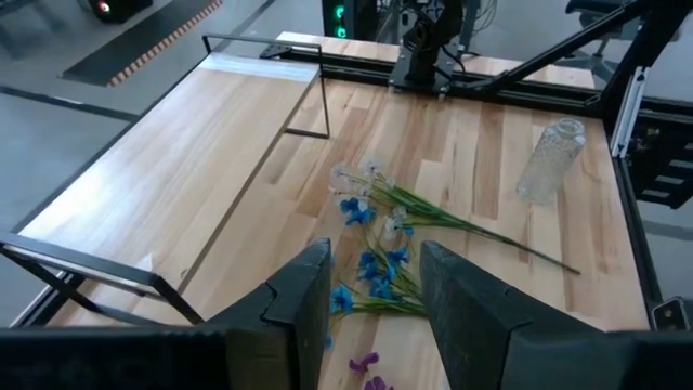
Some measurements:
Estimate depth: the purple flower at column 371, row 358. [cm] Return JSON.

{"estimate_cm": 38.8}

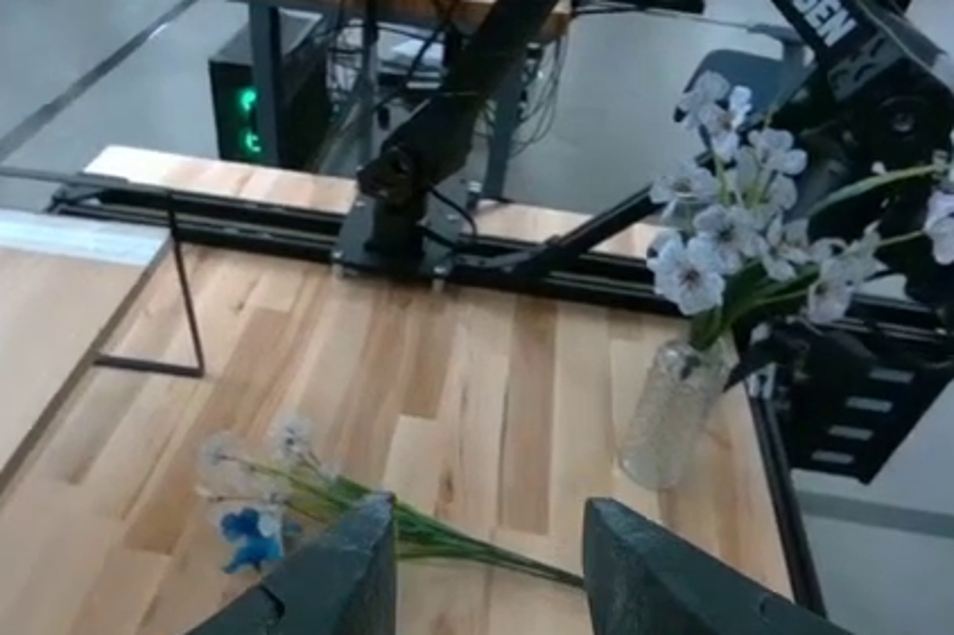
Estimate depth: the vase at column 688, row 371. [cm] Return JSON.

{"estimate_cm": 52.0}

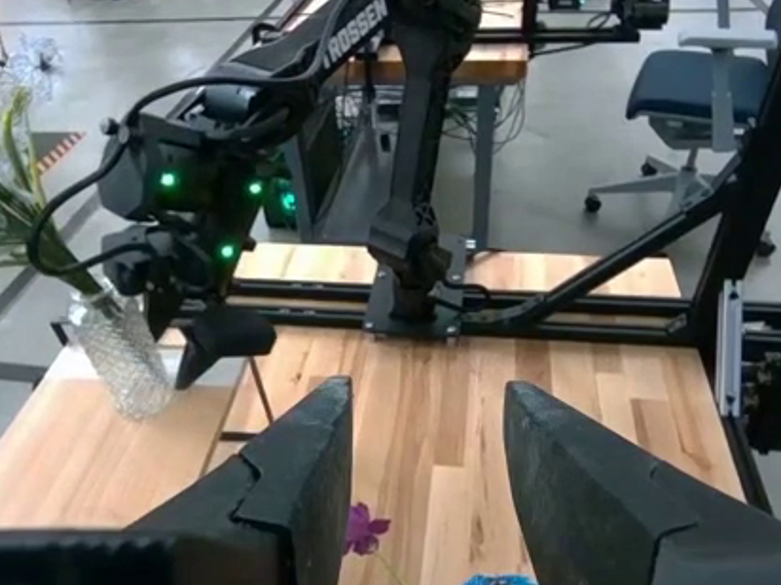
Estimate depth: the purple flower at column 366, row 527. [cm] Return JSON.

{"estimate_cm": 60.8}

